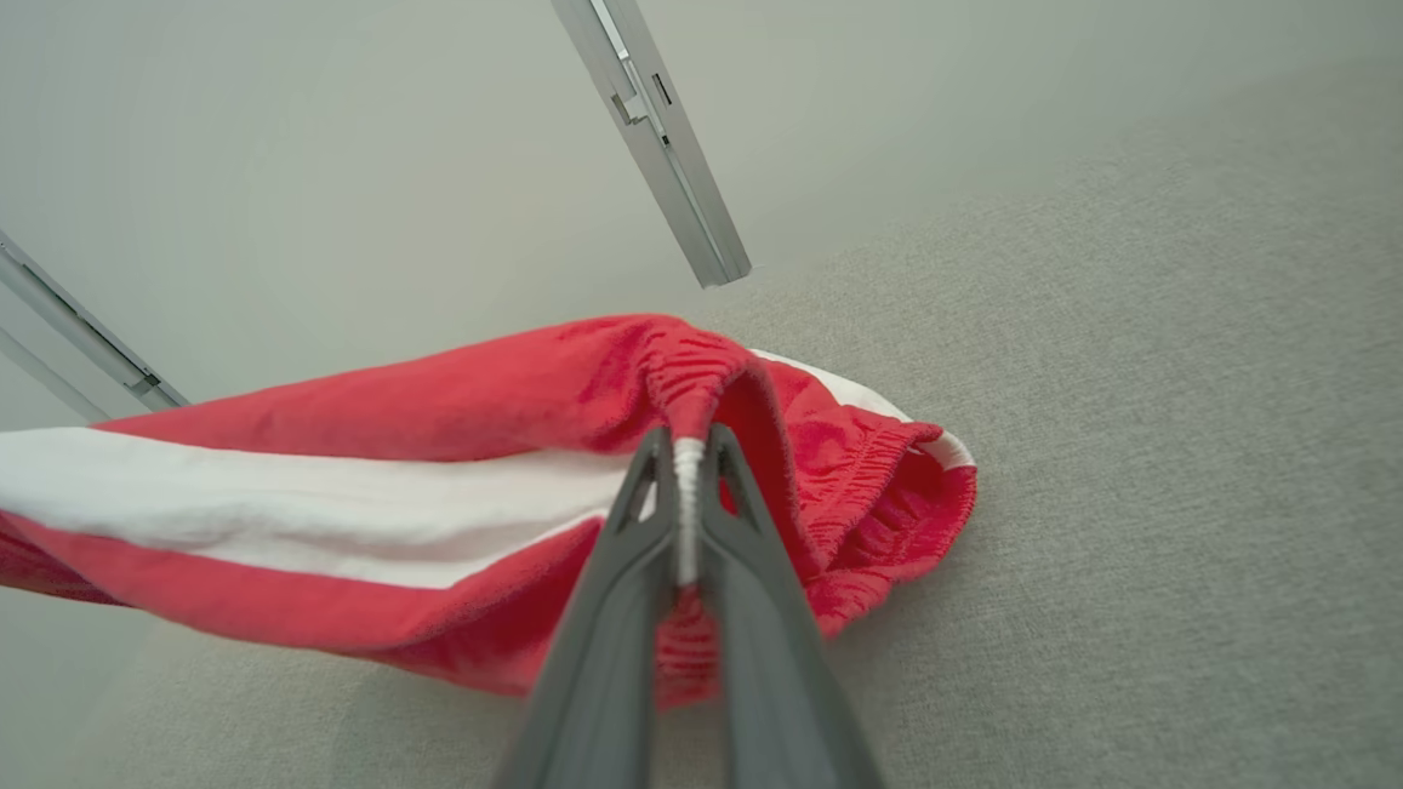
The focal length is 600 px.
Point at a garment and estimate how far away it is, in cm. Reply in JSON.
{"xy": [352, 514], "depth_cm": 13.4}
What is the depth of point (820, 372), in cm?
29.9
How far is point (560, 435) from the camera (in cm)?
12.1
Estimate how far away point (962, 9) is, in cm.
58.8
